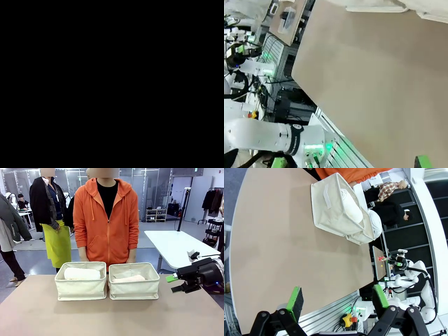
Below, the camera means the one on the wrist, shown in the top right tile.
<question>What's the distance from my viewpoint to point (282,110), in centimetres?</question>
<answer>205.1 centimetres.</answer>
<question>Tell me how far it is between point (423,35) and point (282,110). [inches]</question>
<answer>Roughly 71.3 inches in a straight line.</answer>
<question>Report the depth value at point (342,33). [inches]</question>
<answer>Looks like 26.4 inches.</answer>
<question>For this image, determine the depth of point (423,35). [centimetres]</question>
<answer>About 39.9 centimetres from the camera.</answer>
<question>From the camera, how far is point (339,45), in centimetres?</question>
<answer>That's 66.5 centimetres.</answer>
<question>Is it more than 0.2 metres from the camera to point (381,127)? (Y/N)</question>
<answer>Y</answer>
